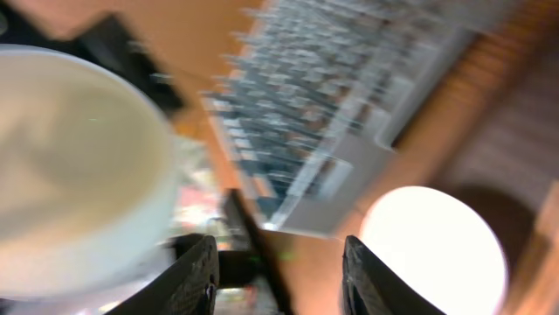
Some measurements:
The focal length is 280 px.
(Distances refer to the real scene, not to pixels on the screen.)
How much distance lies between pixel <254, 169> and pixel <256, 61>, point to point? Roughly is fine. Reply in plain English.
Looks like 0.29 m.

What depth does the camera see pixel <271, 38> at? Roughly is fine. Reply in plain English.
0.63 m.

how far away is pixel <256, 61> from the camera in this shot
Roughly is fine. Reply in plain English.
0.64 m.

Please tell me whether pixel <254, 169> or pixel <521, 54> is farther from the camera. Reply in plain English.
Pixel <254, 169> is the farther one.

